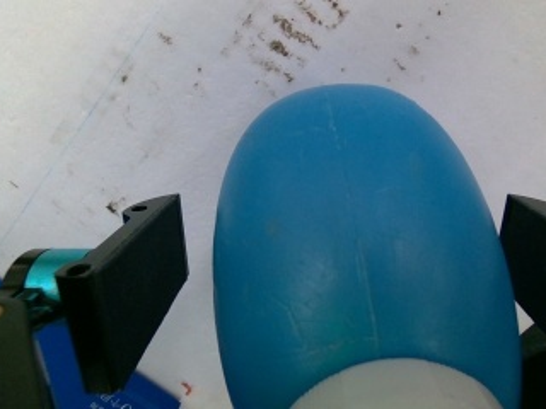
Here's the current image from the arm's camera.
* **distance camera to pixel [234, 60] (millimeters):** 203
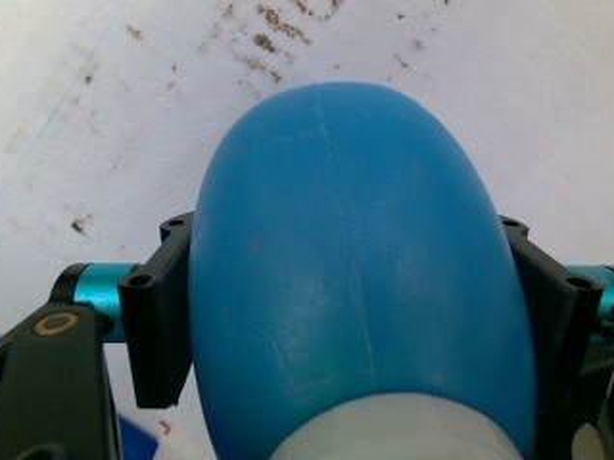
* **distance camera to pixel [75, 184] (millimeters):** 213
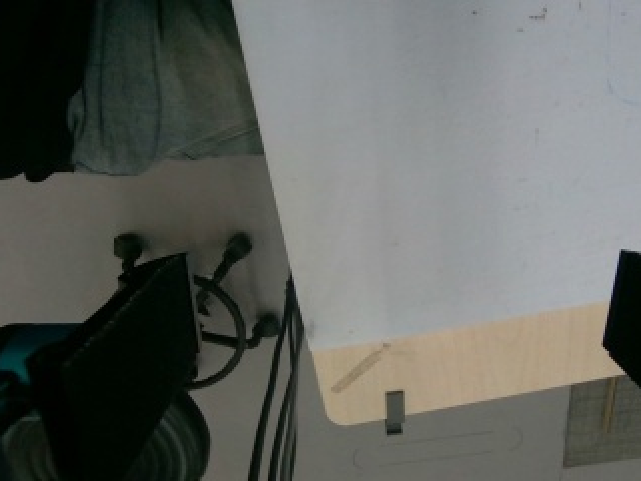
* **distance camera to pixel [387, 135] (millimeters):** 373
